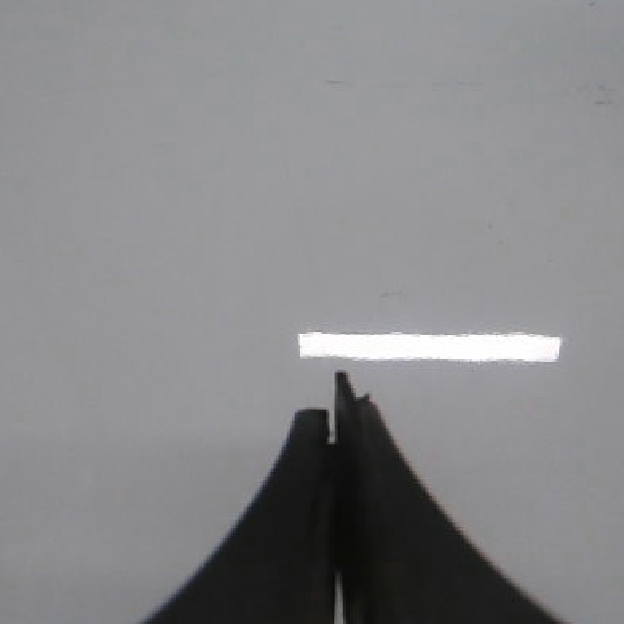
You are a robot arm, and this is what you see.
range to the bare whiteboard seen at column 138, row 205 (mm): 354
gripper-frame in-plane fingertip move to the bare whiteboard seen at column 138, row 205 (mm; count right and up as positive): (-89, -34)
